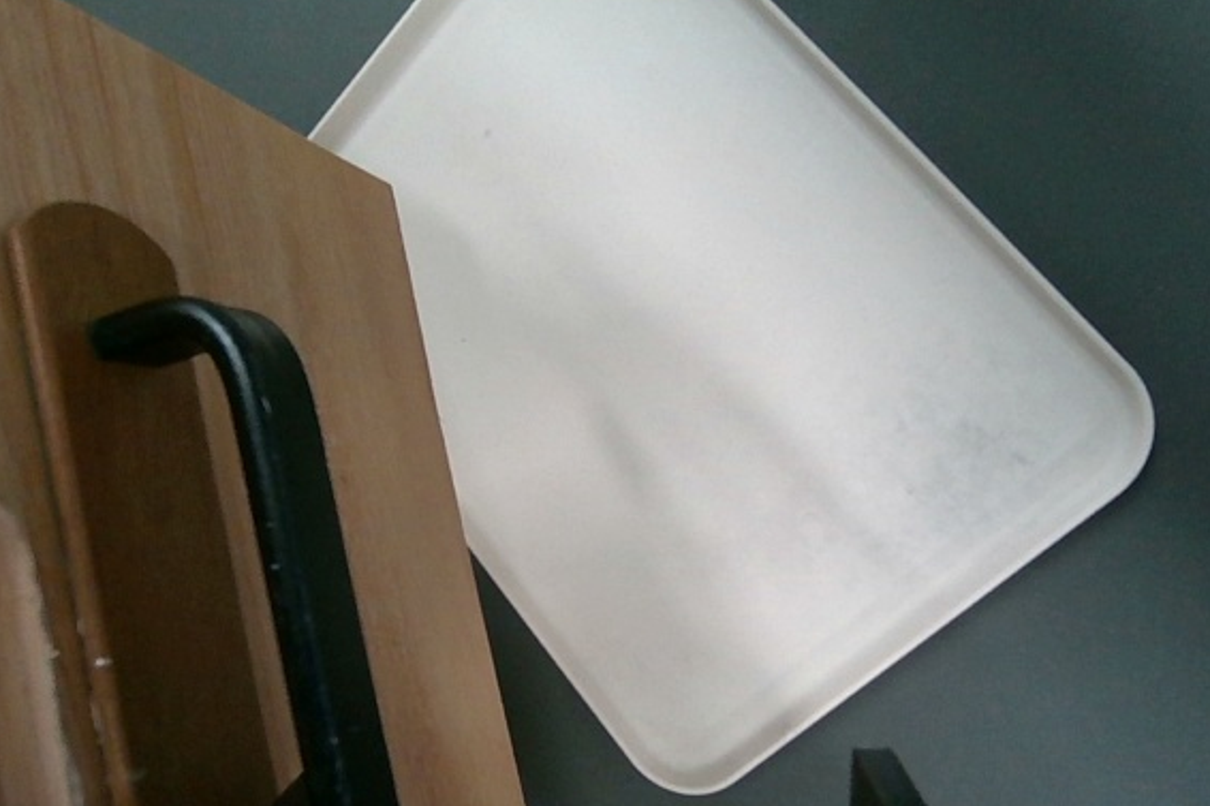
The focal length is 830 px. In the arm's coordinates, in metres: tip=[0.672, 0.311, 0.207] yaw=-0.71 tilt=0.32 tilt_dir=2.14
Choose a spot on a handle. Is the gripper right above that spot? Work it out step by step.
Handle: pixel (300, 569)
Going straight down, the gripper lands at: (786, 581)
Error right in the image ≈ -0.029 m
Error up in the image ≈ 0.042 m
Image right, in the arm's axes = (cos(yaw), sin(yaw)) = (cos(-0.71), sin(-0.71)) = (0.758, -0.652)
Image up, in the arm's axes = (-sin(yaw), cos(yaw)) = (0.652, 0.758)
Move = error right × image right + error up × image up = -0.029 × (0.758, -0.652) + 0.042 × (0.652, 0.758) = (0.005, 0.051) m
Target = tip + move = (0.672, 0.311) + (0.005, 0.051) = (0.677, 0.362) m
Distance to move = √(0.005² + 0.051²) = 0.051 m
Lined up (within 0.02 m)? 0.051 ≥ 0.02, so no
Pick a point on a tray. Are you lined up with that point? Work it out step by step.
Tray: pixel (749, 396)
Going straight down, the gripper lands at: (786, 581)
Error right in the image ≈ -0.015 m
Error up in the image ≈ 0.082 m
Image right, in the arm's axes = (cos(yaw), sin(yaw)) = (cos(-0.71), sin(-0.71)) = (0.758, -0.652)
Image up, in the arm's axes = (-sin(yaw), cos(yaw)) = (0.652, 0.758)
Move = error right × image right + error up × image up = -0.015 × (0.758, -0.652) + 0.082 × (0.652, 0.758) = (0.042, 0.072) m
Target = tip + move = (0.672, 0.311) + (0.042, 0.072) = (0.714, 0.383) m
Distance to move = √(0.042² + 0.072²) = 0.083 m
Lined up (within 0.02 m)? 0.083 ≥ 0.02, so no
